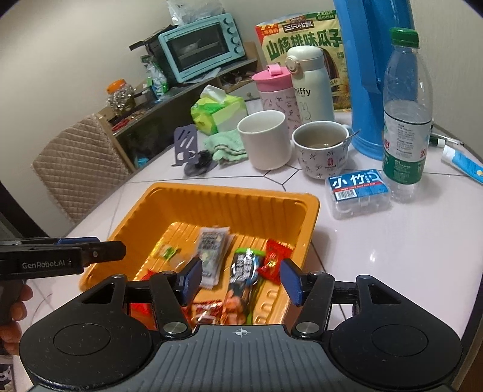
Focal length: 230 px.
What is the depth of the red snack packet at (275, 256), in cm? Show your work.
Actual size ~ 4.5 cm
Opposite edges: (267, 279), (280, 243)
Size in pixels = sqrt((280 - 267)**2 + (279 - 243)**2) = 38 px
Depth = focal length * actual size / size in pixels = 230 * 4.5 / 38 = 27.2 cm
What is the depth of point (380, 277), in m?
0.212
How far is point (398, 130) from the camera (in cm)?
19.8
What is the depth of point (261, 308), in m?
0.233
